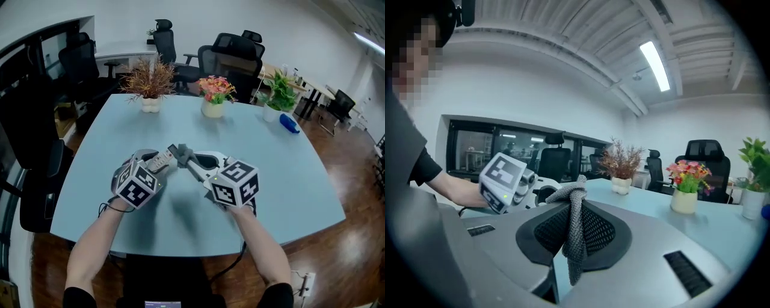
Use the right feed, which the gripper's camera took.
Input: Tell me: the surface at x=514, y=110 or the surface at x=605, y=146, which is nearer the camera?
Output: It looks like the surface at x=514, y=110 is nearer.
Input: Which of the surface at x=508, y=115 and the surface at x=586, y=137 is the camera farther from?
Output: The surface at x=586, y=137 sits farther back.
Input: The surface at x=538, y=113 or the surface at x=646, y=112, which one's closer?
Output: I'd say the surface at x=538, y=113.
Input: What depth does the camera see the surface at x=602, y=119 at?
Output: About 8.4 ft.
Input: Estimate how far the surface at x=538, y=113 lies from the surface at x=508, y=115 in the physical scene.
Output: They're about 1.9 ft apart.
Input: I want to know how far the surface at x=514, y=110 is from the surface at x=605, y=146.
Output: Estimated: 8.8 ft.
